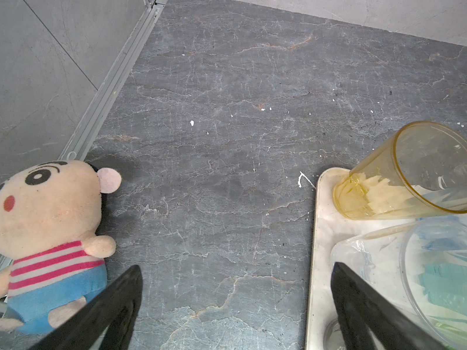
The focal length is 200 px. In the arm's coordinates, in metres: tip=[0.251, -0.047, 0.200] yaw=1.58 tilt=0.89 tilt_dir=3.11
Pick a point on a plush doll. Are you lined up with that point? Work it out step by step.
Plush doll: at (37, 219)
Where the gripper would land if lowered straight down: (230, 266)
Offset right in the picture ≈ -0.197 m
Offset up in the picture ≈ 0.043 m
Picture right, in the arm's axes = (cos(yaw), sin(yaw)) = (cos(1.58), sin(1.58)) = (-0.009, 1.000)
Picture up, in the arm's axes = (-sin(yaw), cos(yaw)) = (-1.000, -0.009)
Move = offset right × picture right + offset up × picture up = -0.197 × (-0.009, 1.000) + 0.043 × (-1.000, -0.009) = (-0.041, -0.197) m
Goal = tip + move = (0.251, -0.047) + (-0.041, -0.197) = (0.210, -0.244) m
Distance to move = √((-0.041)² + (-0.197)²) = 0.201 m
Lined up (within 0.02 m)? 0.201 ≥ 0.02, so no
